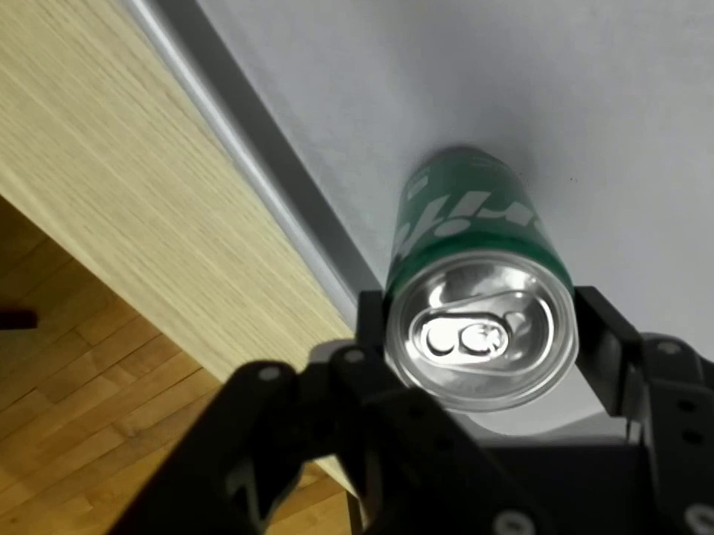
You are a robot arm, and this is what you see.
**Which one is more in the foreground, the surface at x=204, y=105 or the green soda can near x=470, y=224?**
the green soda can near x=470, y=224

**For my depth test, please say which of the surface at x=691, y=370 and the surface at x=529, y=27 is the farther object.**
the surface at x=529, y=27

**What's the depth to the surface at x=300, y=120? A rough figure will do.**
24 cm

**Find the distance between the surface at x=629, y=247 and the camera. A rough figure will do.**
25 cm

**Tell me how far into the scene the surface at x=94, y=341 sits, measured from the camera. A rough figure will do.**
123 cm

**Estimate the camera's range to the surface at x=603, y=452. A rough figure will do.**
9 cm

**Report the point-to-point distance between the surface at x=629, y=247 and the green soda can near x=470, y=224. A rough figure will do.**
13 cm

